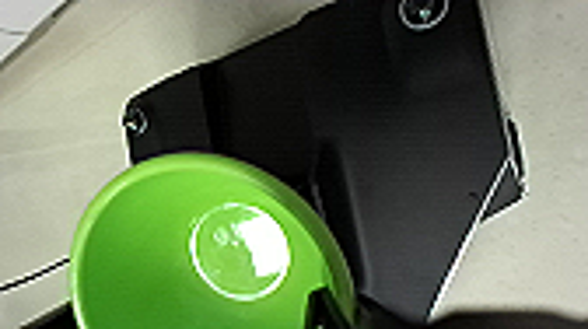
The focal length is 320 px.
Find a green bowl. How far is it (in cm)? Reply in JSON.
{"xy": [208, 253], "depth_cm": 17.5}
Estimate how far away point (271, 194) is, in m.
0.133
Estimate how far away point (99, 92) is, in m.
1.093
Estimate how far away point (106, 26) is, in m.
1.005
